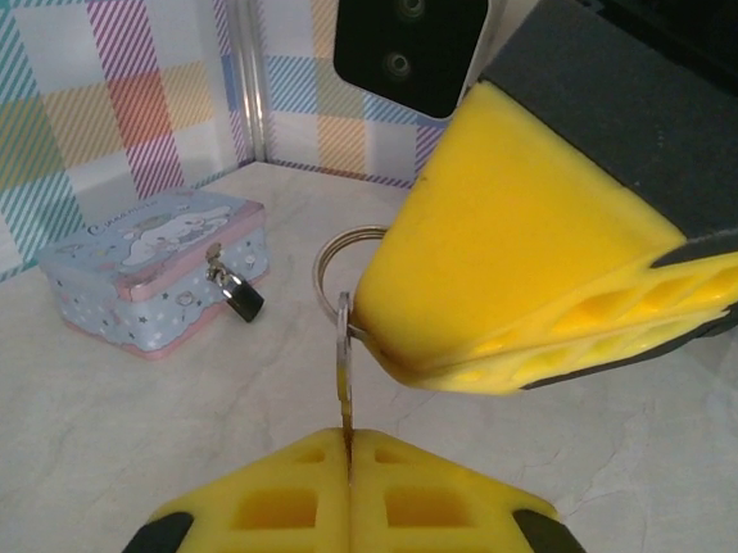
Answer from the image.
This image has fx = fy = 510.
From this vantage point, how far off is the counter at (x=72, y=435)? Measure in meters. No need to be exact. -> ~0.34 m
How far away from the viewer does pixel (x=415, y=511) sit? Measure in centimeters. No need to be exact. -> ~7 cm
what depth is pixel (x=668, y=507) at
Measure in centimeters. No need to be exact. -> ~30 cm
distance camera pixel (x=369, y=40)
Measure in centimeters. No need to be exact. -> ~14 cm
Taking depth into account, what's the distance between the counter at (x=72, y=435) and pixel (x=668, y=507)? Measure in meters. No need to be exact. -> ~0.38 m
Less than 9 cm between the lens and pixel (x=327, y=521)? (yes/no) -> yes
